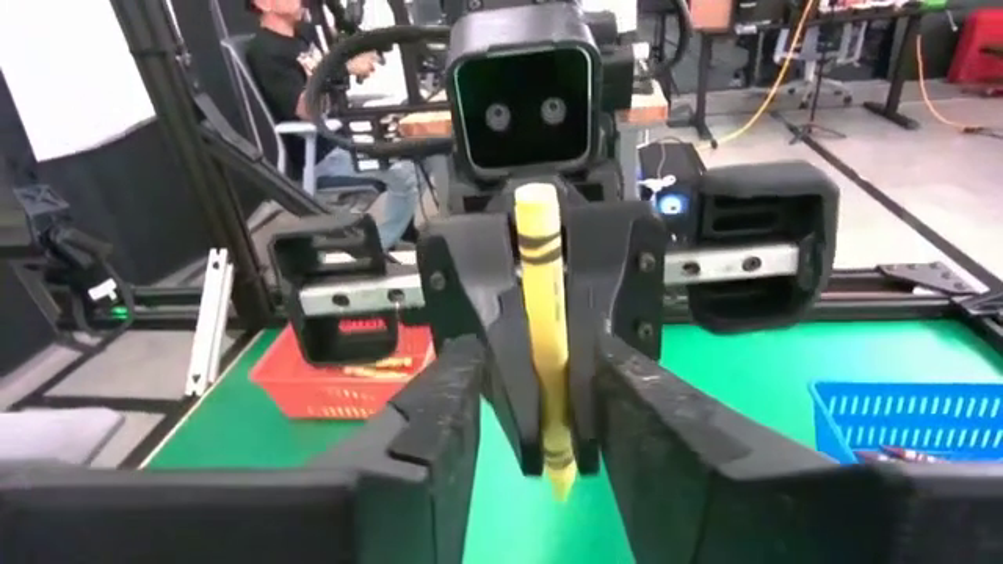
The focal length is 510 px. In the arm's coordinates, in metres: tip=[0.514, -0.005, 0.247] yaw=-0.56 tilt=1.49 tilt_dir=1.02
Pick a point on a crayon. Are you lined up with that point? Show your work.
Crayon: at (538, 314)
Where the gripper would land if lowered straight down: (546, 376)
Gap right in the image ≈ 0.000 m
Gap up in the image ≈ 0.004 m
Image right, in the arm's axes = (cos(yaw), sin(yaw)) = (cos(-0.56), sin(-0.56)) = (0.847, -0.531)
Image up, in the arm's axes = (-sin(yaw), cos(yaw)) = (0.531, 0.847)
Move = gap right * image right + gap up * image up = 0.000 * (0.847, -0.531) + 0.004 * (0.531, 0.847) = (0.002, 0.003) m
New position = tip + move = (0.514, -0.005) + (0.002, 0.003) = (0.516, -0.002) m
Distance to move = sqrt(0.002^2 + 0.003^2) = 0.004 m
Lined up (within 0.02 m)? 0.004 < 0.02, so yes
